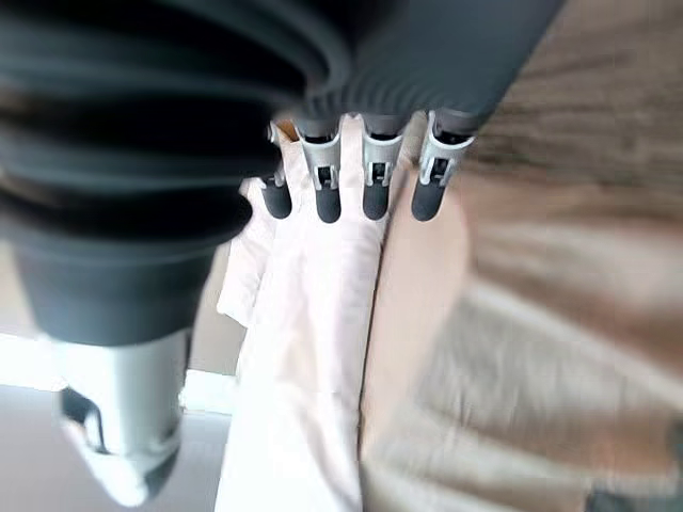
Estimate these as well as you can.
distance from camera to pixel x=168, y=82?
I'd estimate 5.1 centimeters.
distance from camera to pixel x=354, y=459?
I'd estimate 37.3 centimeters.
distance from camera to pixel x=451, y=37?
I'd estimate 6.6 centimeters.
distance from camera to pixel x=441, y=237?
I'd estimate 33.4 centimeters.
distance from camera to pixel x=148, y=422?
I'd estimate 10.4 centimeters.
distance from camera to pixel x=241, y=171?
I'd estimate 6.9 centimeters.
